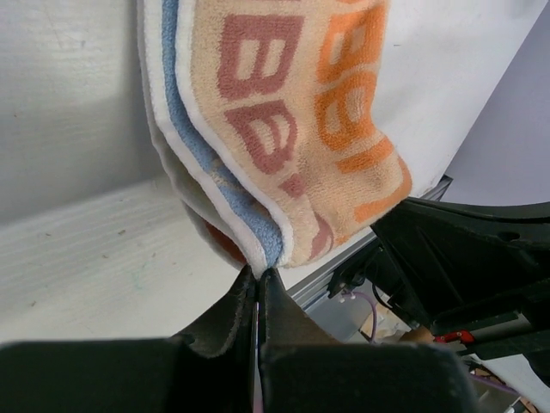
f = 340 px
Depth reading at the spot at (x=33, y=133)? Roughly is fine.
11 cm.
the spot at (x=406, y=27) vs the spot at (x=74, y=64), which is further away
The spot at (x=406, y=27).
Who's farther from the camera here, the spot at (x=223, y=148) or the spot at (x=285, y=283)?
The spot at (x=285, y=283).
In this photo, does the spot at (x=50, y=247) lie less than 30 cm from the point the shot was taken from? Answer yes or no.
Yes.
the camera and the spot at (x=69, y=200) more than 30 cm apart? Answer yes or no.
No.
